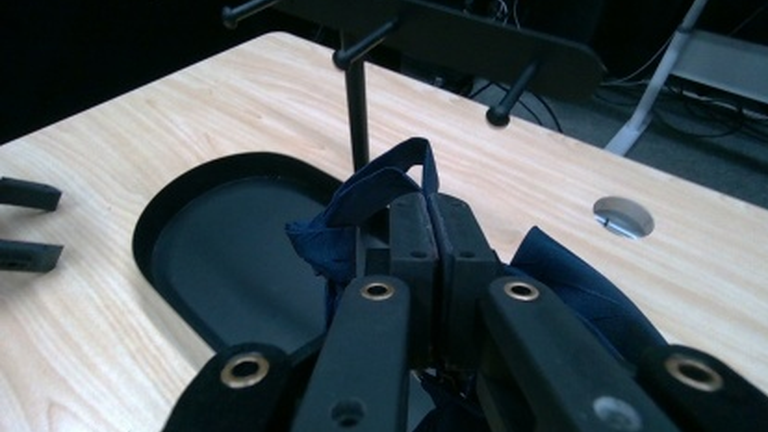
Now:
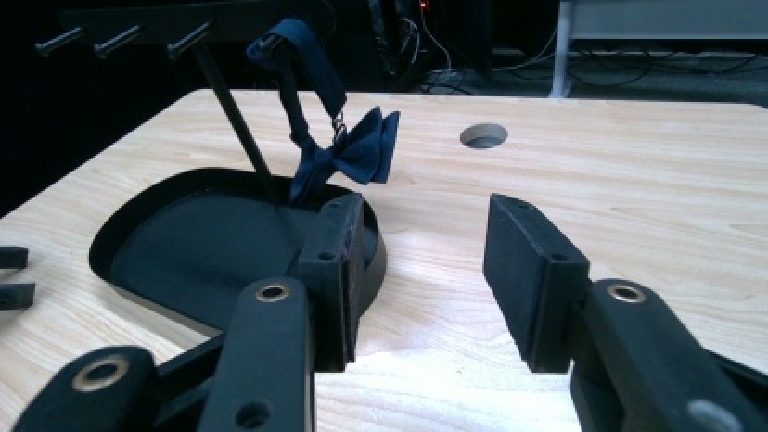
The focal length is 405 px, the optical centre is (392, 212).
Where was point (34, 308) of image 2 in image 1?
[56, 274]
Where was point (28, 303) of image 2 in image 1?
[51, 266]
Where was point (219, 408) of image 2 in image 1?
on the gripper
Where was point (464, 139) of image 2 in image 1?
[594, 210]
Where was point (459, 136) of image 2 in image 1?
[592, 206]
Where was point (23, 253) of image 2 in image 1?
[55, 195]
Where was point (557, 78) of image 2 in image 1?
[639, 112]
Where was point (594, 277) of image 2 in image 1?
out of view
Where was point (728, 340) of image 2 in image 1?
out of view
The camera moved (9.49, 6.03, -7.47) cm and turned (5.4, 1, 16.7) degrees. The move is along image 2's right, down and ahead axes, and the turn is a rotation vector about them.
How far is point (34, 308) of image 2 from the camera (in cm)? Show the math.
In image 1: (56, 274)
Lens distortion: small
With the camera's turn undone = (56, 274) rotated by (-5.4, -1, -16.7) degrees = (73, 415)
Disparity in y = 415 - 308 = 107 px
Pixels from centre = 415 - 212 = 203 px
Depth = (focal length * move down - pixels from centre * move ahead) / disparity = (405 * 6.03 - 203 * (-7.47)) / 107 = (2442.15 - (-1516.41)) / 107 = 3958.56 / 107 = 37.0 cm
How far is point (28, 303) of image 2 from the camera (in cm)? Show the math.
In image 1: (51, 266)
Lens distortion: small
With the camera's turn undone = (51, 266) rotated by (-5.4, -1, -16.7) degrees = (66, 408)
Disparity in y = 408 - 303 = 105 px
Pixels from centre = 408 - 212 = 196 px
Depth = (focal length * move down - pixels from centre * move ahead) / disparity = (405 * 6.03 - 196 * (-7.47)) / 105 = (2442.15 - (-1464.12)) / 105 = 3906.27 / 105 = 37.2 cm
